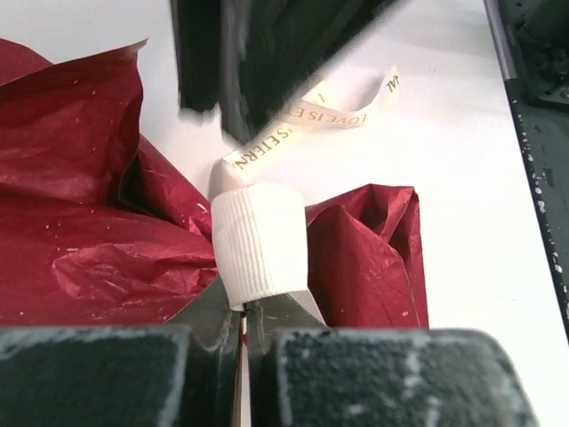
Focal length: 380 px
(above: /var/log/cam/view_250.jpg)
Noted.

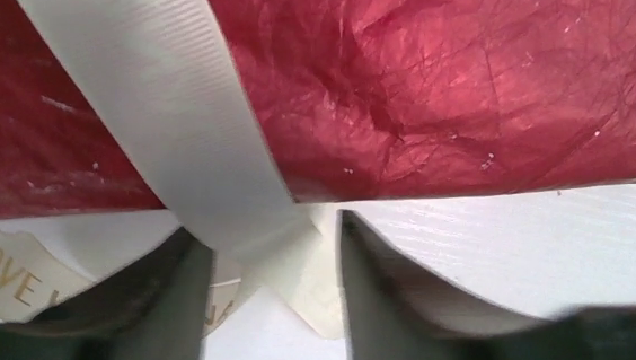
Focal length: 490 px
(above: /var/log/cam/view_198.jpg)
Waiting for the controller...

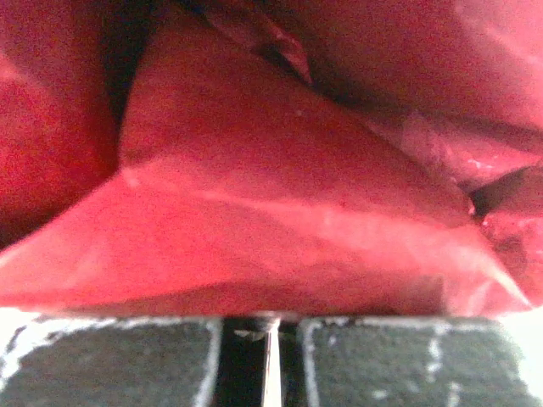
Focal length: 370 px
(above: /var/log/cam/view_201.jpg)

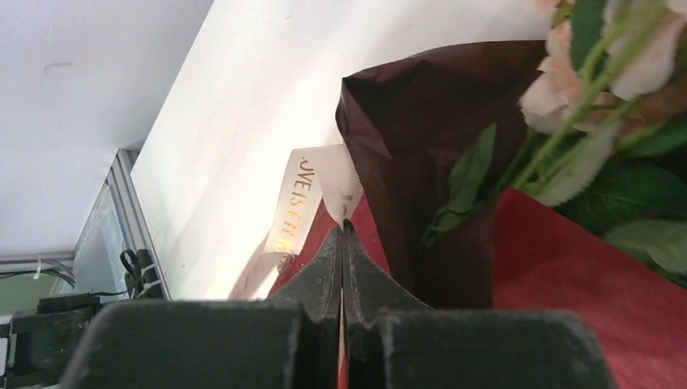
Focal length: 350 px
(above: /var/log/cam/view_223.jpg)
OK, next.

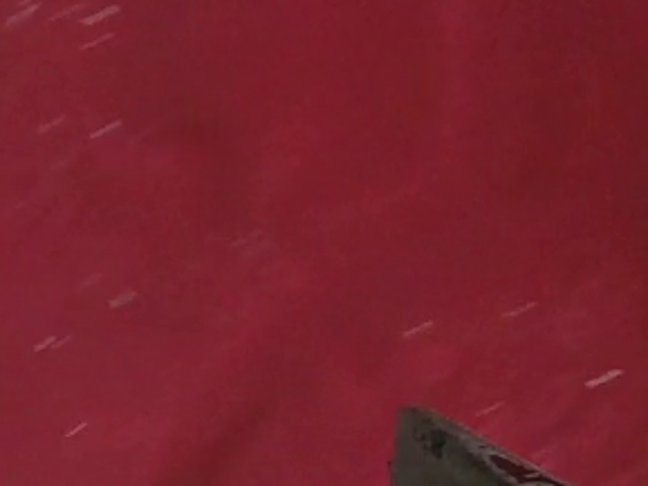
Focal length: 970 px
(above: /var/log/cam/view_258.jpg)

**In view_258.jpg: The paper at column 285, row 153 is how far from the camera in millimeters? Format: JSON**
{"result_mm": 274}

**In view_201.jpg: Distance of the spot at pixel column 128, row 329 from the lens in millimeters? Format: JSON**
{"result_mm": 34}

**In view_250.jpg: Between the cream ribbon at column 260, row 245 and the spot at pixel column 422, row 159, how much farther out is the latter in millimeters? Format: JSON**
{"result_mm": 233}

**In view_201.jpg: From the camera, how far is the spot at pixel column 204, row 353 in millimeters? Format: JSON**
{"result_mm": 33}

